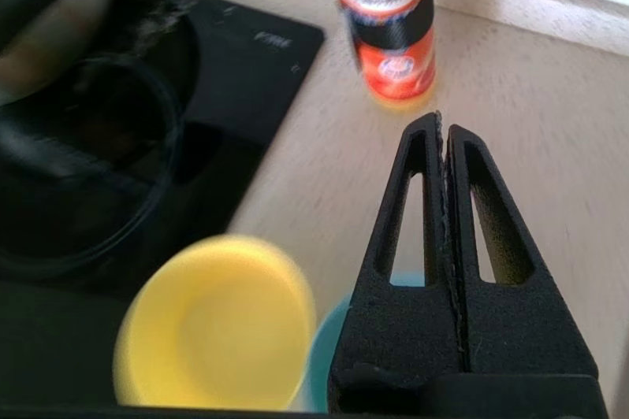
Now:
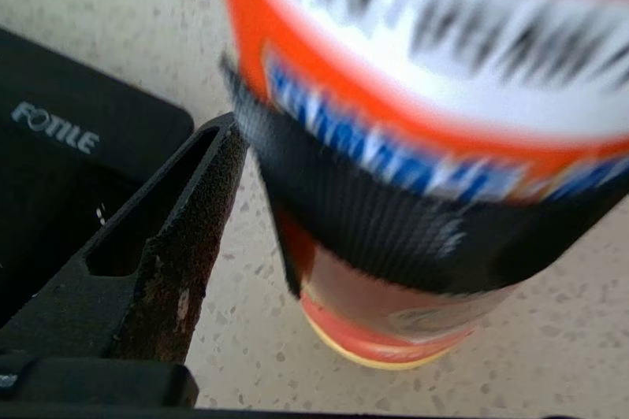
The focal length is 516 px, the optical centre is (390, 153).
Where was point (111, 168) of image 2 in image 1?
[296, 52]
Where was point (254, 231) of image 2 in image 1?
[353, 70]
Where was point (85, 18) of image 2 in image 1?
out of view
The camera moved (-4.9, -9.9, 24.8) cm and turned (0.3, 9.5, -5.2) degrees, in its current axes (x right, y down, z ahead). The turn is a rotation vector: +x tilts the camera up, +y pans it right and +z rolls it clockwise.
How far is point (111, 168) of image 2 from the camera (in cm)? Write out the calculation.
Same point in image 1: (296, 52)
Lens distortion: small
With the camera's turn undone = (296, 52) rotated by (-0.3, -9.5, 5.2) degrees = (214, 38)
Disparity in y = 38 − 168 = -130 px
Pixels from centre = 38 − 153 = -115 px
Depth = (focal length × move down − pixels from centre × move ahead) / disparity = (516 × (-9.9) − (-115) × 24.8) / (-130) = (-5108.4 − (-2852)) / (-130) = -2256.4 / (-130) = 17.4 cm
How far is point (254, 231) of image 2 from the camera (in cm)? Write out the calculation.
Same point in image 1: (353, 70)
Lens distortion: small
With the camera's turn undone = (353, 70) rotated by (-0.3, -9.5, 5.2) degrees = (273, 64)
Disparity in y = 64 − 231 = -167 px
Pixels from centre = 64 − 153 = -89 px
Depth = (focal length × move down − pixels from centre × move ahead) / disparity = (516 × (-9.9) − (-89) × 24.8) / (-167) = (-5108.4 − (-2207.2)) / (-167) = -2901.2 / (-167) = 17.4 cm
